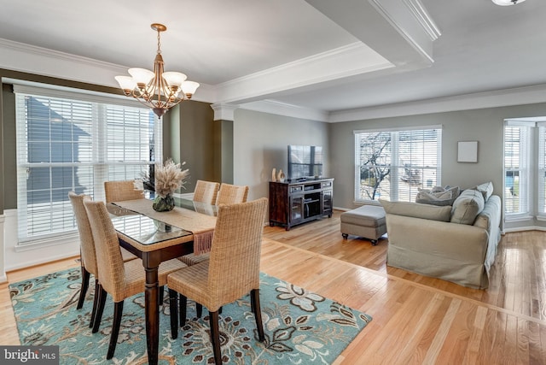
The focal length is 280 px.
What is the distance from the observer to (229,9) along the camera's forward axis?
2.19 meters

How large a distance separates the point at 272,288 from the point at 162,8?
268 cm

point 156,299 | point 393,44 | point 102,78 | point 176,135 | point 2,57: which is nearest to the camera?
point 156,299

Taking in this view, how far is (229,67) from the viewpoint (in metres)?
3.56

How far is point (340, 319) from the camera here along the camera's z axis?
2299mm

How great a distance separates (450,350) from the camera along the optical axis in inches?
76.0

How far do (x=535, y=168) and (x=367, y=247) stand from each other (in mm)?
3753

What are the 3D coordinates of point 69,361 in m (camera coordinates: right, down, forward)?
(-1.33, 1.16, 1.80)

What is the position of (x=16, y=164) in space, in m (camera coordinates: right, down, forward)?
(-2.96, -0.21, 3.19)

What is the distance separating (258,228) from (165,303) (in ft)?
4.27

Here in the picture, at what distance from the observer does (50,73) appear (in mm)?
3125

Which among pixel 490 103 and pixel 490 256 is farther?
pixel 490 103

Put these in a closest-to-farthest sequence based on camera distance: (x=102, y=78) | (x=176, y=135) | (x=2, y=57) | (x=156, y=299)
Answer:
1. (x=156, y=299)
2. (x=2, y=57)
3. (x=102, y=78)
4. (x=176, y=135)

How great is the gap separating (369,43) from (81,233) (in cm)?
269

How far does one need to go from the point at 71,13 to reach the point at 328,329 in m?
3.28

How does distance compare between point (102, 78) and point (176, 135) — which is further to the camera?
point (176, 135)

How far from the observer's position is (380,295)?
271cm

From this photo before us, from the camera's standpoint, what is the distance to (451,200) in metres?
3.34

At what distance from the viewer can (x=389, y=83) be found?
14.1 feet

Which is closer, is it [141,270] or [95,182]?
[141,270]

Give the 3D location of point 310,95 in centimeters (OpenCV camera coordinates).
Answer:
(68, -159, 504)

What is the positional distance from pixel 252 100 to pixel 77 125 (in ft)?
7.82

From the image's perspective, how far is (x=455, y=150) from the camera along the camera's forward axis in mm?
5406
